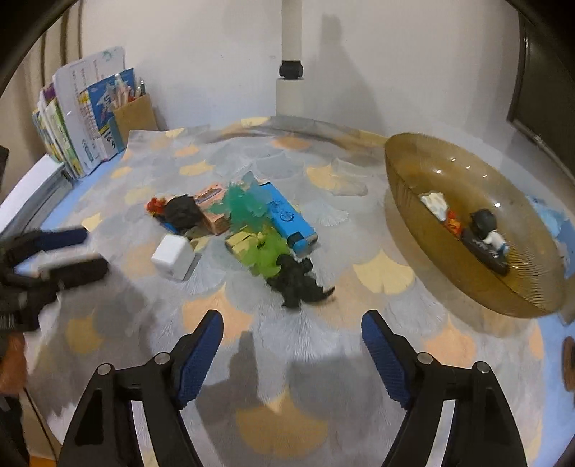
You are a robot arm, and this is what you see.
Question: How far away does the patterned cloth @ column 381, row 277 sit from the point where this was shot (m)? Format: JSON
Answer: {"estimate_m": 0.176}

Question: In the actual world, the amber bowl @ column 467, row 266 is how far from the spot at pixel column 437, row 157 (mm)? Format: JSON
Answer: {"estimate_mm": 207}

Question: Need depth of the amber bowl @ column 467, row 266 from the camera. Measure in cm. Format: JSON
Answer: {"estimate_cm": 10.7}

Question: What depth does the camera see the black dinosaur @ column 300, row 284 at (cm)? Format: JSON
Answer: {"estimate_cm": 16.1}

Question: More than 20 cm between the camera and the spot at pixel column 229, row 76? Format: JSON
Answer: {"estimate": true}

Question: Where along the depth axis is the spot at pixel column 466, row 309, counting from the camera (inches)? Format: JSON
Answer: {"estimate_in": 5.9}

